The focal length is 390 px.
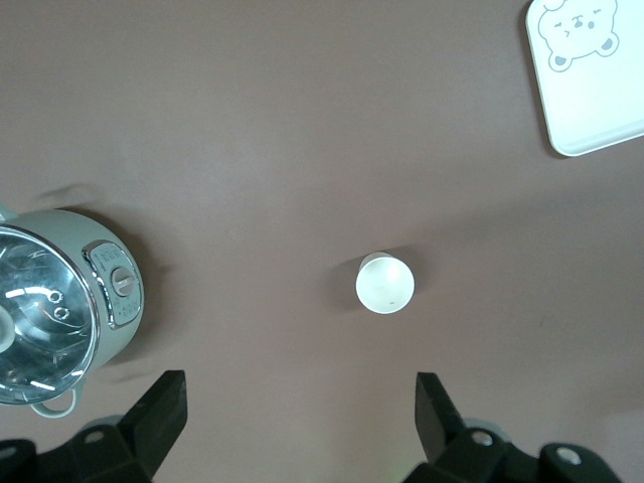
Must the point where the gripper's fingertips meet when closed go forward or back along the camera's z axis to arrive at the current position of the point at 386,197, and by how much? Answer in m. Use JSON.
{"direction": "forward", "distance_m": 0.411}

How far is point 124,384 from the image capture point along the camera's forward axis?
653mm

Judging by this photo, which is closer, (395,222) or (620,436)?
(395,222)

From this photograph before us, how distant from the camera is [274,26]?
53.5cm

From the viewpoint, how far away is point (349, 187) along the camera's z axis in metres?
0.575

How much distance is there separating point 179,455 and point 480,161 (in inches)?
27.27

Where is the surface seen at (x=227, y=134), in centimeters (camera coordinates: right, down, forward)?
(-14.1, -16.2, 56.6)

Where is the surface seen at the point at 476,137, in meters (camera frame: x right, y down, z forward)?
(0.216, -0.155, 0.554)

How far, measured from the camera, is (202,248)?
23.66 inches

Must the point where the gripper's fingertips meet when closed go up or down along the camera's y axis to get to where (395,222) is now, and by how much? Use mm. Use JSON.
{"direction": "up", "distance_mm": 97}

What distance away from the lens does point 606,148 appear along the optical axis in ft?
1.806

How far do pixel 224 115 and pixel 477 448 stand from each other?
55.1cm

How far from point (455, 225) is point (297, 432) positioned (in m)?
0.428

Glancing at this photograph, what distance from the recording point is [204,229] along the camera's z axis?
59.5 centimetres

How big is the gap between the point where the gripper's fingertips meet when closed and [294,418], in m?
0.540

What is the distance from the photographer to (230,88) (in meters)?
0.553

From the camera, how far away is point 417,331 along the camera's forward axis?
61.5 centimetres

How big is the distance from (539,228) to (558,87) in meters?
0.199

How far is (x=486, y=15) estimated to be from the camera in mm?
523

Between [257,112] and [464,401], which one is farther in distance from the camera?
[464,401]

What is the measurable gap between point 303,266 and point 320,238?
1.97 inches

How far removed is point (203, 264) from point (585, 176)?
1.907ft

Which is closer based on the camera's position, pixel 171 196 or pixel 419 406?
pixel 419 406

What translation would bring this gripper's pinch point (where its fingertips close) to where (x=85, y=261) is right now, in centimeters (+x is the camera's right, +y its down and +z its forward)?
(-29.5, -4.3, 32.7)

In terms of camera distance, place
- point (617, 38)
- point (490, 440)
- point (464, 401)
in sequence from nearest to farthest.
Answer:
point (490, 440) → point (617, 38) → point (464, 401)

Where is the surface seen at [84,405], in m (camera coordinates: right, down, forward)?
(-0.414, 0.273, 0.664)

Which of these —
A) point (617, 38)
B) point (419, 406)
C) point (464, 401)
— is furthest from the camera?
point (464, 401)
